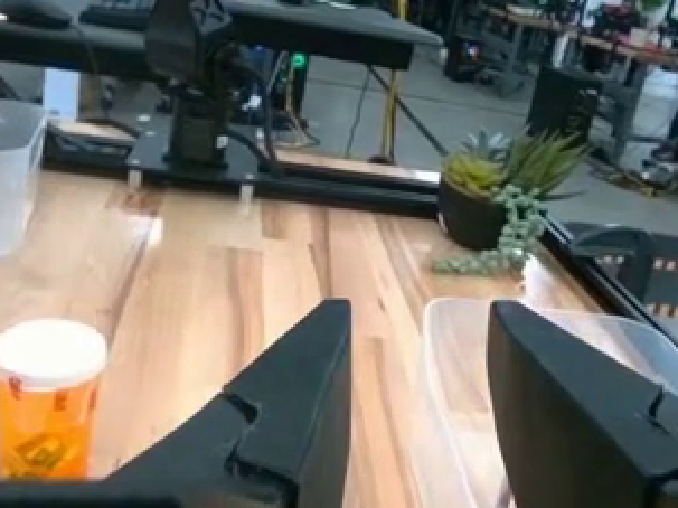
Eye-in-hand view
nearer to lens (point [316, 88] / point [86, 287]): point [86, 287]
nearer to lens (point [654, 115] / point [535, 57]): point [654, 115]
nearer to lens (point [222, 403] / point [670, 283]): point [222, 403]
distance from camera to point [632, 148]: 4.27 metres
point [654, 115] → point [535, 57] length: 0.99 metres
